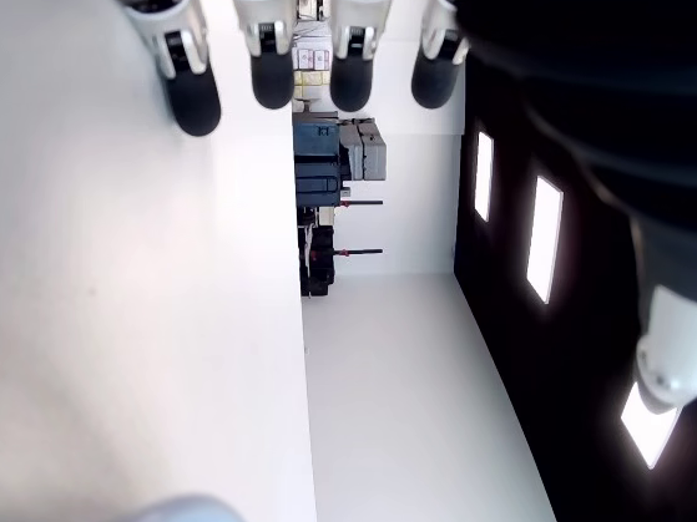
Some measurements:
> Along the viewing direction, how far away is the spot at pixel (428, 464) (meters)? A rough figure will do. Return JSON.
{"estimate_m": 2.9}
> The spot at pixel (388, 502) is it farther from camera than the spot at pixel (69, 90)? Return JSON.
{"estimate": true}
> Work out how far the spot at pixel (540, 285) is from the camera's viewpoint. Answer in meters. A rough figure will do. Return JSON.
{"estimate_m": 3.0}
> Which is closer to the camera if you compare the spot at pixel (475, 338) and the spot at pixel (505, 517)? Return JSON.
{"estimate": "spot at pixel (505, 517)"}
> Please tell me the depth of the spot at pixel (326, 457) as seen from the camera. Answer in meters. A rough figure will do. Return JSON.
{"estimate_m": 3.0}
